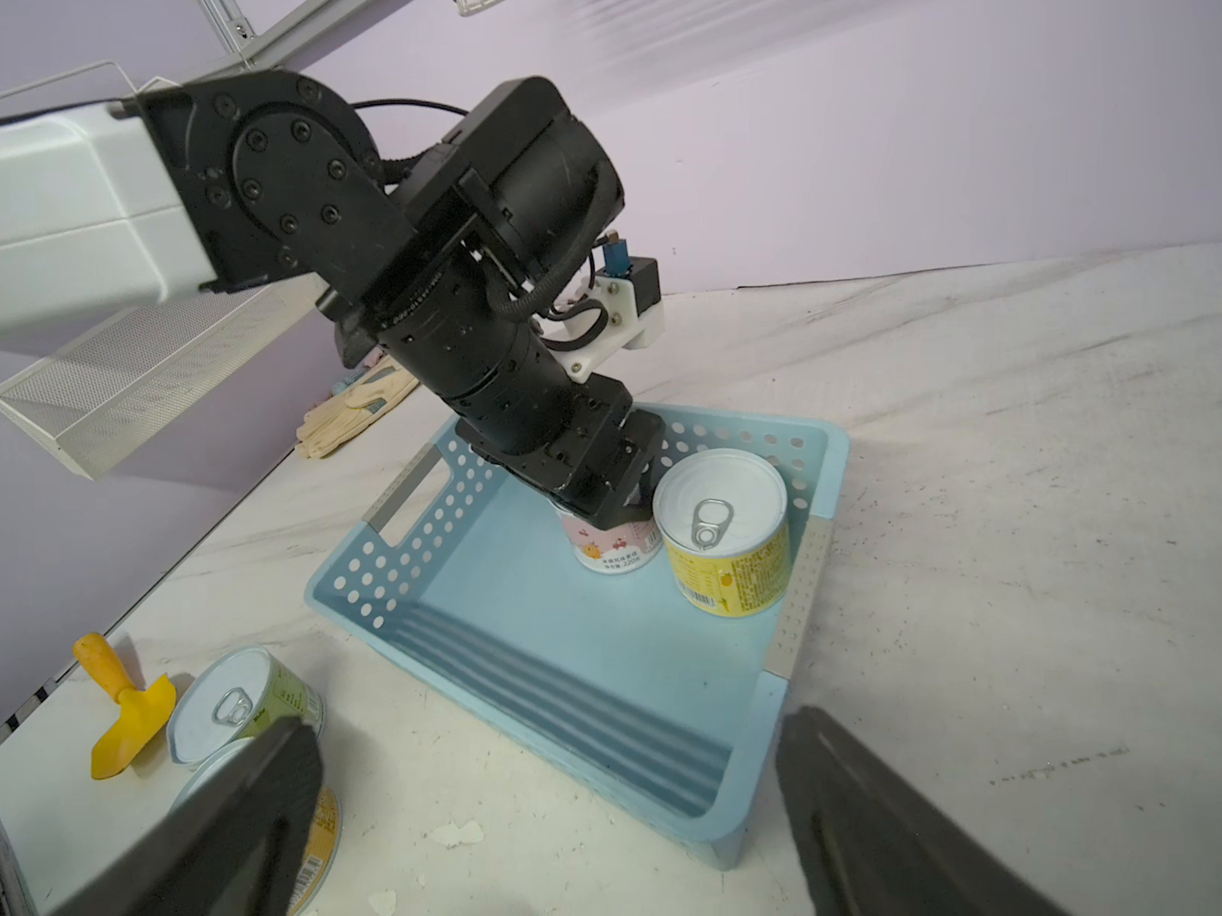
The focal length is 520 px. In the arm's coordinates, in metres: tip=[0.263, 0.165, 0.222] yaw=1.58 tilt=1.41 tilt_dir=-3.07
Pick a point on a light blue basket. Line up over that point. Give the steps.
Light blue basket: at (640, 690)
Spot straight below the gripper: below the picture
Error right in the picture ≈ -0.015 m
Error up in the picture ≈ 0.121 m
Picture right, in the arm's axes = (cos(yaw), sin(yaw)) = (cos(1.58), sin(1.58)) = (-0.009, 1.000)
Picture up, in the arm's axes = (-sin(yaw), cos(yaw)) = (-1.000, -0.009)
Move = error right × picture right + error up × picture up = -0.015 × (-0.009, 1.000) + 0.121 × (-1.000, -0.009) = (-0.121, -0.016) m
Goal = tip + move = (0.263, 0.165) + (-0.121, -0.016) = (0.142, 0.149) m
Distance to move = √((-0.121)² + (-0.016)²) = 0.122 m
Lined up to begin with (within 0.02 m)? 0.122 ≥ 0.02, so no
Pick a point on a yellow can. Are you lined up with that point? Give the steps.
Yellow can: at (723, 494)
Spot straight below the gripper: below the picture
Error right in the picture ≈ 0.060 m
Error up in the picture ≈ 0.184 m
Picture right, in the arm's axes = (cos(yaw), sin(yaw)) = (cos(1.58), sin(1.58)) = (-0.009, 1.000)
Picture up, in the arm's axes = (-sin(yaw), cos(yaw)) = (-1.000, -0.009)
Move = error right × picture right + error up × picture up = 0.060 × (-0.009, 1.000) + 0.184 × (-1.000, -0.009) = (-0.185, 0.058) m
Goal = tip + move = (0.263, 0.165) + (-0.185, 0.058) = (0.078, 0.223) m
Distance to move = √((-0.185)² + 0.058²) = 0.194 m
Lined up (within 0.02 m)? 0.194 ≥ 0.02, so no
